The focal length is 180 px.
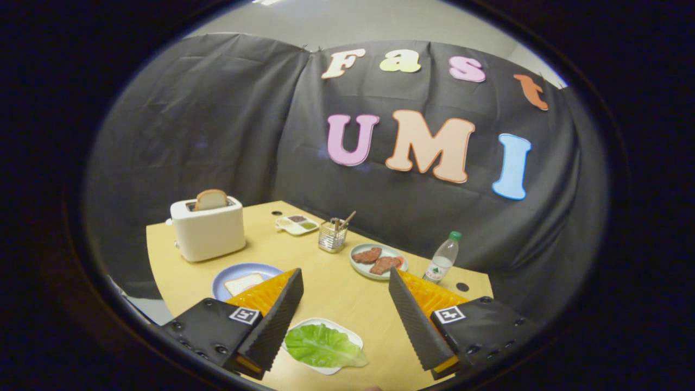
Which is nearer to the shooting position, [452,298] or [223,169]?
[452,298]

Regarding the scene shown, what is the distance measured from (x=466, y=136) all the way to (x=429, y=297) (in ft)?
2.366

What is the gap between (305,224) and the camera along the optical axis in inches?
29.36

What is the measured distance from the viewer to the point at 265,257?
1.589 ft

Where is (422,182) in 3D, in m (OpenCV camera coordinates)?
(0.289, -0.095, 0.690)

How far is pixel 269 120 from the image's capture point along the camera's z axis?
91.1 cm

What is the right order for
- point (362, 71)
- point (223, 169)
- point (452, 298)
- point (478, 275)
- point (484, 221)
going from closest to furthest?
point (452, 298), point (478, 275), point (484, 221), point (362, 71), point (223, 169)

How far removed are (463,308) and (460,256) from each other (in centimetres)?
75.1

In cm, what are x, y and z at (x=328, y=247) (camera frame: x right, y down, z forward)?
(-8.2, 18.0, 59.2)

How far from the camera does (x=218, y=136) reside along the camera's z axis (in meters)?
0.693

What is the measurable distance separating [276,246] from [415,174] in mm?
624

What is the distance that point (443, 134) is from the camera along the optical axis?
1.976ft

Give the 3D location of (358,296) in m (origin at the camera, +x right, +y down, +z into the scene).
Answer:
(0.014, 0.283, 0.406)

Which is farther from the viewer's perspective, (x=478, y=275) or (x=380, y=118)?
(x=380, y=118)

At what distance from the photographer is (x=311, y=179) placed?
96.5 centimetres

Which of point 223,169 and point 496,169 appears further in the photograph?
point 223,169

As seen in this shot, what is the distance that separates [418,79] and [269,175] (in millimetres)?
1074

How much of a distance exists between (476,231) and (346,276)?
0.559 metres

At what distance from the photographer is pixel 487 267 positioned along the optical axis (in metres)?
0.574

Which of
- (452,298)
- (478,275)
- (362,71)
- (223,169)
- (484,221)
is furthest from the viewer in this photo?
(223,169)

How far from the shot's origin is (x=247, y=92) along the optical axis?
0.701 meters

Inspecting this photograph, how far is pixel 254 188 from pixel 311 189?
0.388 meters

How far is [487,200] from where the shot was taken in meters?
0.564
